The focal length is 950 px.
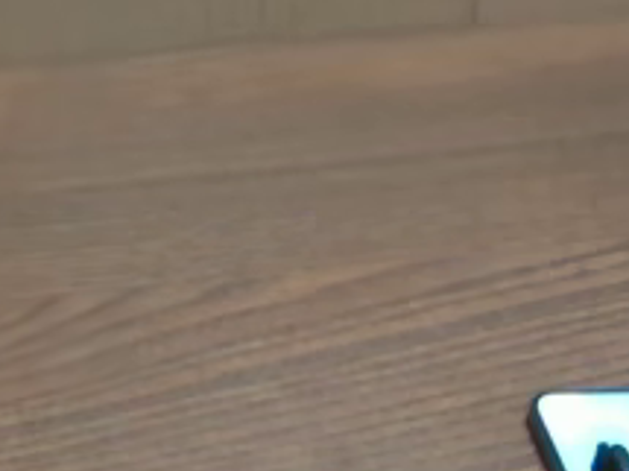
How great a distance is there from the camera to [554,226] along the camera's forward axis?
1.512 ft

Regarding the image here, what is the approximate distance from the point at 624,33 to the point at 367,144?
0.241 meters

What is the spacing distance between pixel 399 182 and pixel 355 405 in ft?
0.526

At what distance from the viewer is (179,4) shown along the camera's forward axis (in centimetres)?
60.1

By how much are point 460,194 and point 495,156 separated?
0.045 m

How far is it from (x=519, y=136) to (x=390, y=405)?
0.227 meters

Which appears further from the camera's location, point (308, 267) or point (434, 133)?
point (434, 133)

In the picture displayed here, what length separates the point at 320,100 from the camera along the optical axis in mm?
560

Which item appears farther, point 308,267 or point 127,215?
point 127,215

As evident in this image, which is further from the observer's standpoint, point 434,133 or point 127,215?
point 434,133

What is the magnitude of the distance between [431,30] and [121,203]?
29.1cm

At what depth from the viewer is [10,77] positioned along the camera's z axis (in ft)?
1.872

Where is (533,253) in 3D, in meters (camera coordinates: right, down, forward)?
(0.092, 0.007, 0.441)

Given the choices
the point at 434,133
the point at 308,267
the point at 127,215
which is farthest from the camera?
the point at 434,133

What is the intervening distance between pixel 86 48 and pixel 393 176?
0.232 meters

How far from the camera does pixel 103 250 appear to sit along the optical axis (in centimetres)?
42.1

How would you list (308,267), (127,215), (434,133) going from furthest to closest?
1. (434,133)
2. (127,215)
3. (308,267)

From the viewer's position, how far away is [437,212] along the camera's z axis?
1.533 feet

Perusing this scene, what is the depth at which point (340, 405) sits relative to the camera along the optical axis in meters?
0.353

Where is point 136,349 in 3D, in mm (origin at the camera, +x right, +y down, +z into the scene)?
(-70, 44, 368)

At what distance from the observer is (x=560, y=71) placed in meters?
0.608

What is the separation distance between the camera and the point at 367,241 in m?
0.442

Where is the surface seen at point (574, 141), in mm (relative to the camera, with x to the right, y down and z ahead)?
(133, -50, 531)
